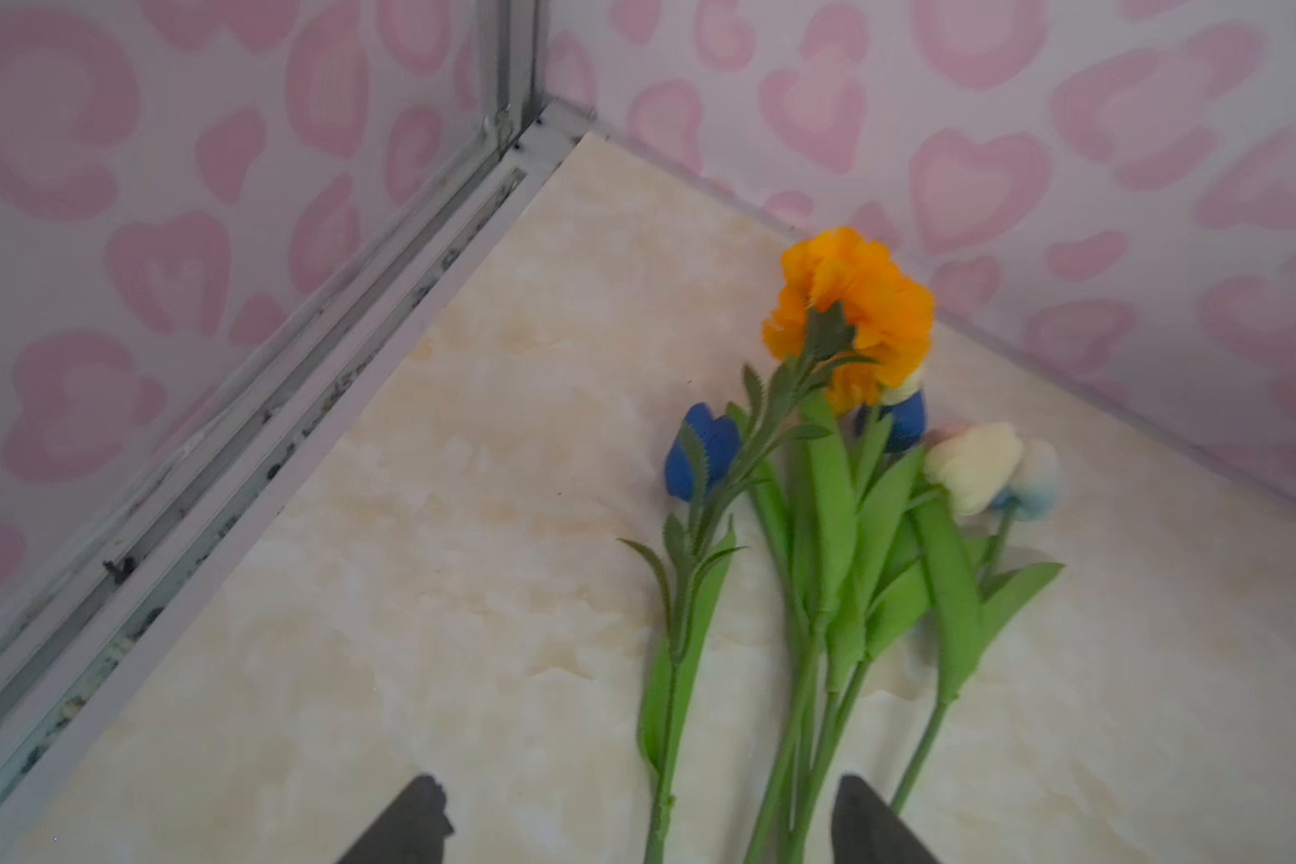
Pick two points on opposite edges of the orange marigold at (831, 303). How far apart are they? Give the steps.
True size ≈ 7.6 cm
Edges: (782, 256), (909, 377)
Size in the image = sqrt((909 - 782)^2 + (377 - 256)^2) = 175 px
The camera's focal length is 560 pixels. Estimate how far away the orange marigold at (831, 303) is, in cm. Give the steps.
Distance from the camera = focal length * true size / size in the image = 560 * 7.6 / 175 = 24.3 cm
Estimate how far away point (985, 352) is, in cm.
35.8
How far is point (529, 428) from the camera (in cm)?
27.2
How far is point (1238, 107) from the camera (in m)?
0.261
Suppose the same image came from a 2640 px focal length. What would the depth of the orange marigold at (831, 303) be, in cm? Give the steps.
Distance from the camera = focal length * true size / size in the image = 2640 * 7.6 / 175 = 114.7 cm
